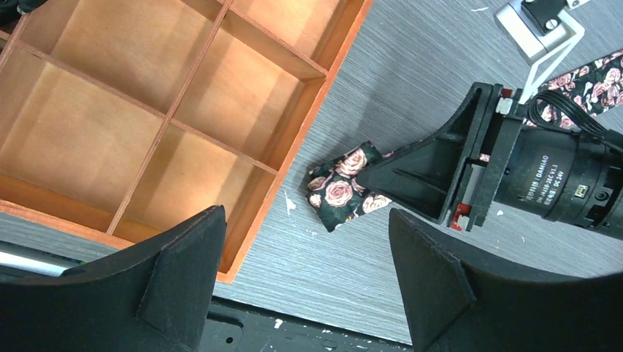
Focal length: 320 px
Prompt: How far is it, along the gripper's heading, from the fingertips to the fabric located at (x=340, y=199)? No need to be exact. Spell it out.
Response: Eight centimetres.

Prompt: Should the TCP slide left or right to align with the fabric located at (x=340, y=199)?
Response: Right.

